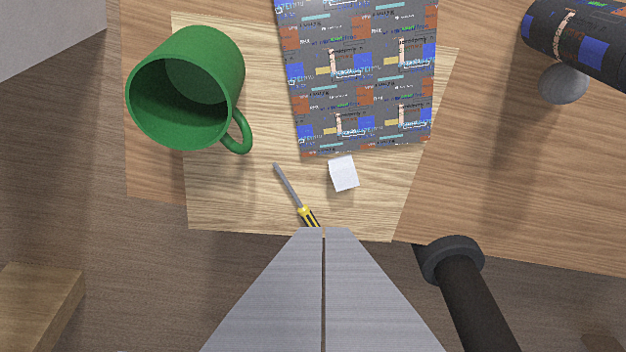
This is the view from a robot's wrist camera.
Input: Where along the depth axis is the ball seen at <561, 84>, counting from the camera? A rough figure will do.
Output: 342 mm
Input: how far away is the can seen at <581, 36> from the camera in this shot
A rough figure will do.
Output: 270 mm
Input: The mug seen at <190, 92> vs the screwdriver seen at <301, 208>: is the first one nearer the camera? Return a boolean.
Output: true
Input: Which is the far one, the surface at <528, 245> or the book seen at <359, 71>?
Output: the surface at <528, 245>
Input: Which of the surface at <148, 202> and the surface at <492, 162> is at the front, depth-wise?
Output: the surface at <492, 162>
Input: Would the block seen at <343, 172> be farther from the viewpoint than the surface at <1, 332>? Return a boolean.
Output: false
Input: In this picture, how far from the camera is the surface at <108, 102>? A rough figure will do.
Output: 1048 mm
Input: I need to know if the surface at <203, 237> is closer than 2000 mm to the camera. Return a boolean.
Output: true
